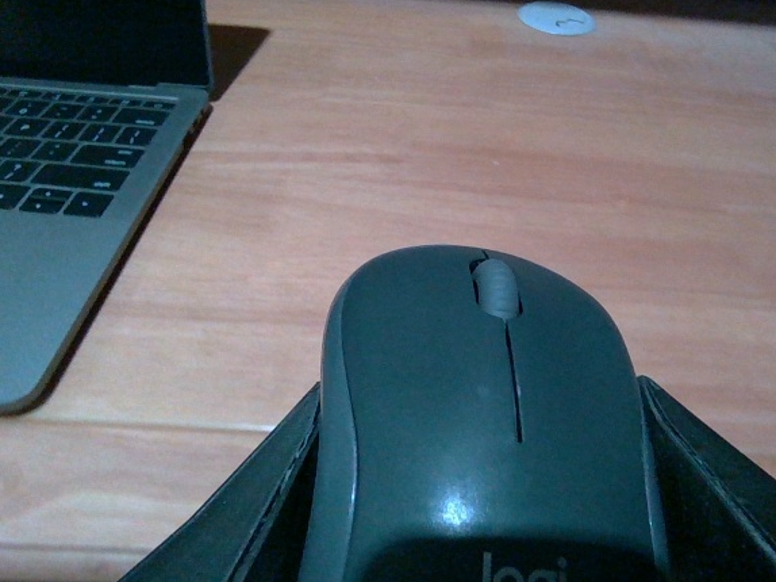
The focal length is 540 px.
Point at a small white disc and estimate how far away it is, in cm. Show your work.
Position in the image: (554, 16)
Opposite edges: (517, 14), (595, 23)
Size in pixels = sqrt((595 - 517)^2 + (23 - 14)^2) = 79 px
True size ≈ 6.9 cm
Depth = focal length * true size / size in pixels = 540 * 6.9 / 79 = 47.2 cm
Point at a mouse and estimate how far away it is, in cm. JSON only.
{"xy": [476, 473], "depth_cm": 7.1}
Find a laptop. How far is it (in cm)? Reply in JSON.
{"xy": [80, 153], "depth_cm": 26.7}
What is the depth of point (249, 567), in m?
0.062
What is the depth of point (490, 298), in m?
0.092
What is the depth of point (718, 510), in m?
0.071
